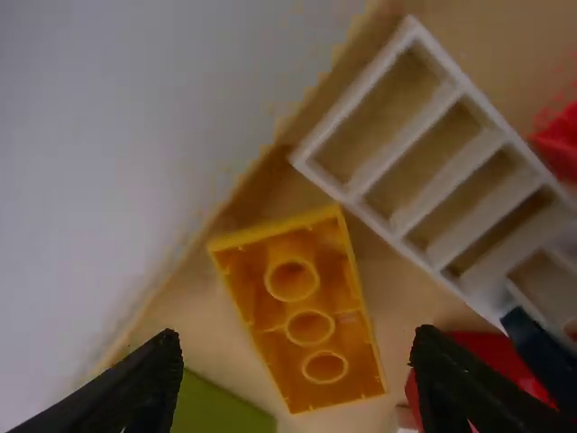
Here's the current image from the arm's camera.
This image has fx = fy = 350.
**Question:** Is it the orange block at <317, 311> or the red block at <501, 354> that's closer to the camera?
**Answer:** orange block

**Question:** How wide is the orange block at <317, 311>, for grasping purposes? (Unit: millimetres) Number only.
**Answer:** 32

**Question:** Between the red block at <501, 354> and the orange block at <317, 311>, what's the distance? (Unit: millimetres) Number only.
**Answer:** 77

**Question:** Depth estimate for the green block at <217, 407>, please. (Unit: millimetres) Number only.
**Answer:** 135

